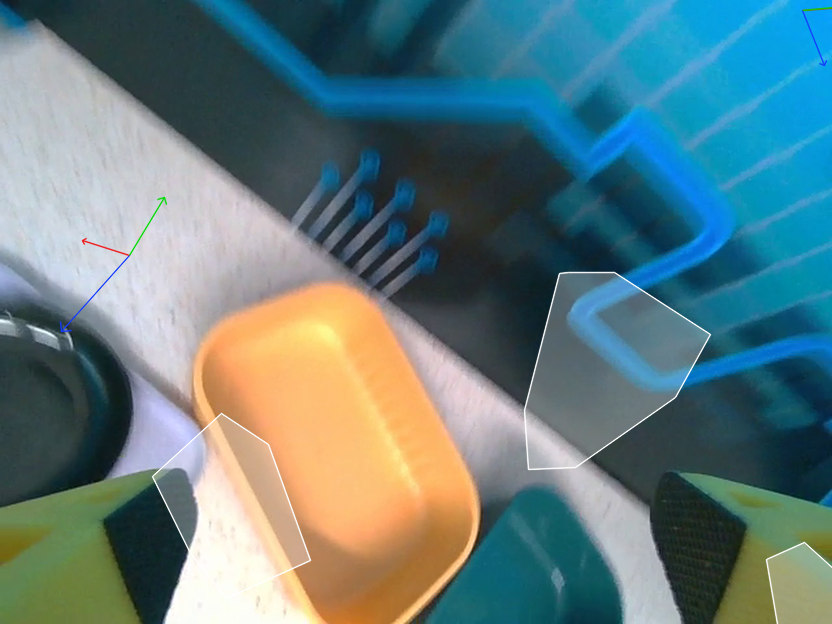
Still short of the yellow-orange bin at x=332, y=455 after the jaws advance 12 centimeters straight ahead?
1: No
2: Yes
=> 2
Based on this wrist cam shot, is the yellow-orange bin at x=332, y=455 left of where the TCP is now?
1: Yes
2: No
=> 1
